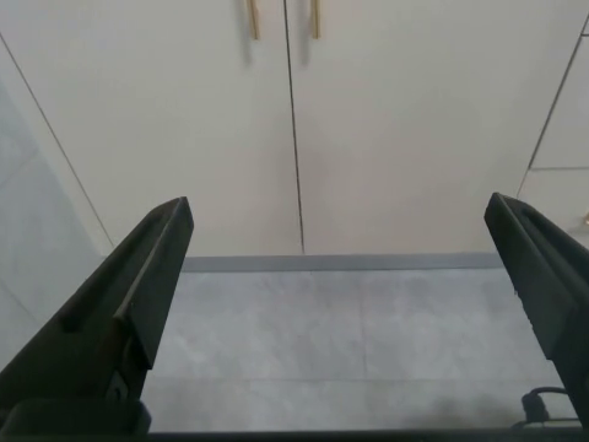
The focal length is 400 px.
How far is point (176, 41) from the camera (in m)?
0.554
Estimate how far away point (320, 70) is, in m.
0.584
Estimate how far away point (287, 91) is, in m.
0.606
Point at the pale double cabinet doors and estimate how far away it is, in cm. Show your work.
Location: (411, 111)
Edge pixels: (50, 127), (541, 127)
Apparent span = 541 - 50 = 491 px
Physical span ≈ 81.1 cm
Depth = focal length · physical span / apparent span = 400 · 81.1 / 491 = 66.1 cm
